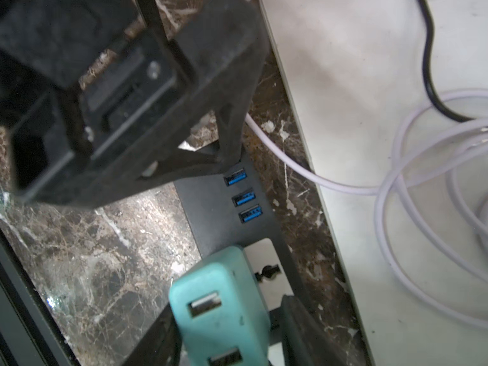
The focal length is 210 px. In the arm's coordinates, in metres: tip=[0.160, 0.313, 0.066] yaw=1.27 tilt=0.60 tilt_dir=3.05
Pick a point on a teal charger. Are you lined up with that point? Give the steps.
Teal charger: pixel (218, 310)
Spot straight below the gripper: (233, 308)
Gap right in the image ≈ -0.002 m
Gap up in the image ≈ 0.008 m
Image right, in the arm's axes = (cos(yaw), sin(yaw)) = (cos(1.27), sin(1.27)) = (0.296, 0.955)
Image up, in the arm's axes = (-sin(yaw), cos(yaw)) = (-0.955, 0.296)
Move = gap right × image right + gap up × image up = -0.002 × (0.296, 0.955) + 0.008 × (-0.955, 0.296) = (-0.008, 0.000) m
New position = tip + move = (0.160, 0.313) + (-0.008, 0.000) = (0.152, 0.313) m
Distance to move = √((-0.008)² + 0.000²) = 0.008 m
Lined up (within 0.02 m)? 0.008 < 0.02, so yes
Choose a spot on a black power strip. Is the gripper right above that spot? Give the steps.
Black power strip: pixel (215, 209)
Spot straight below the gripper: (233, 308)
Gap right in the image ≈ -0.015 m
Gap up in the image ≈ 0.041 m
Image right, in the arm's axes = (cos(yaw), sin(yaw)) = (cos(1.27), sin(1.27)) = (0.296, 0.955)
Image up, in the arm's axes = (-sin(yaw), cos(yaw)) = (-0.955, 0.296)
Move = gap right × image right + gap up × image up = -0.015 × (0.296, 0.955) + 0.041 × (-0.955, 0.296) = (-0.044, -0.002) m
New position = tip + move = (0.160, 0.313) + (-0.044, -0.002) = (0.116, 0.311) m
Distance to move = √((-0.044)² + (-0.002)²) = 0.044 m
Lined up (within 0.02 m)? 0.044 ≥ 0.02, so no
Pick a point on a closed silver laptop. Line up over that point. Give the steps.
Closed silver laptop: pixel (358, 96)
Spot straight below the gripper: (233, 308)
Gap right in the image ≈ 0.072 m
Gap up in the image ≈ 0.108 m
Image right, in the arm's axes = (cos(yaw), sin(yaw)) = (cos(1.27), sin(1.27)) = (0.296, 0.955)
Image up, in the arm's axes = (-sin(yaw), cos(yaw)) = (-0.955, 0.296)
Move = gap right × image right + gap up × image up = 0.072 × (0.296, 0.955) + 0.108 × (-0.955, 0.296) = (-0.082, 0.101) m
New position = tip + move = (0.160, 0.313) + (-0.082, 0.101) = (0.078, 0.414) m
Distance to move = √((-0.082)² + 0.101²) = 0.130 m
Lined up before moving (within 0.02 m)? 0.130 ≥ 0.02, so no
